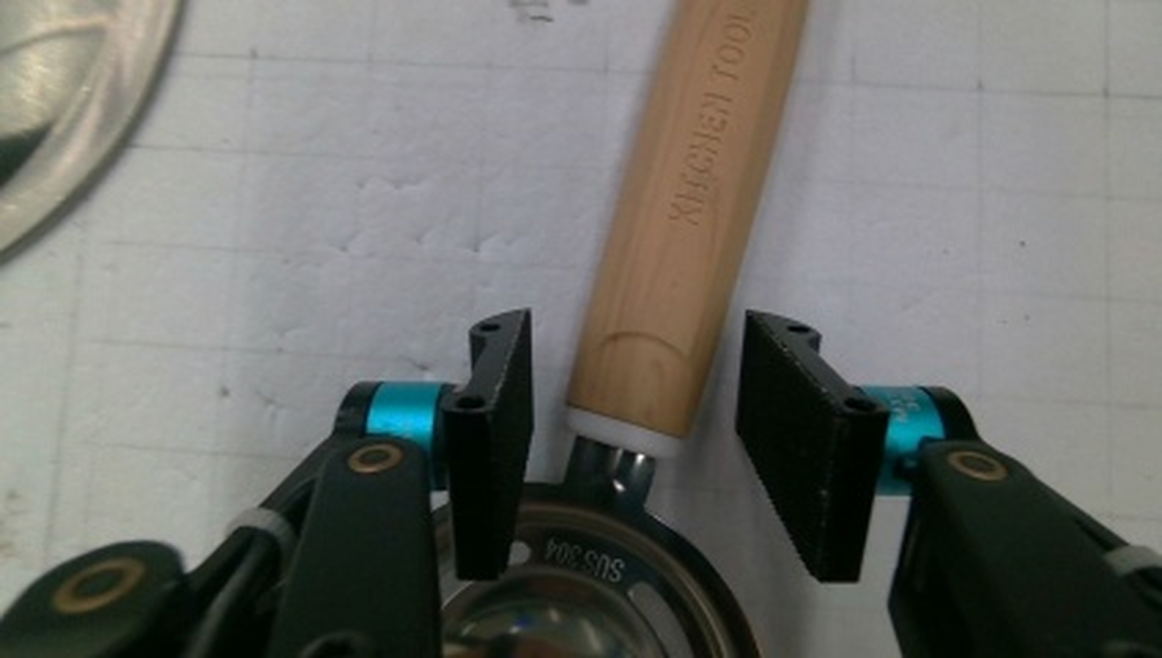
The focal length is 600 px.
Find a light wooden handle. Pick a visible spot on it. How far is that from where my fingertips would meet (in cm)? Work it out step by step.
Where the fingertips would meet: at (631, 368), depth ≈ 11.4 cm
Light wooden handle: at (686, 217), depth ≈ 9.5 cm
Forward = object depth - fingertip depth = 9.5 - 11.4 = -1.9 cm
Right of the fingertips ≈ 0.7 cm
Down from the fingertips ≈ -2.5 cm
Distance = √(forward² + right² + down²) = √((-1.9)² + 0.7² + (-2.5)²) = 3.2 cm
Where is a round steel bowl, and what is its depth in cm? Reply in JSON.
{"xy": [590, 604], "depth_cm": 9.8}
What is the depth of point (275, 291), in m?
0.116
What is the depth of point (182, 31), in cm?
12.0
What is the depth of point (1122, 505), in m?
0.109
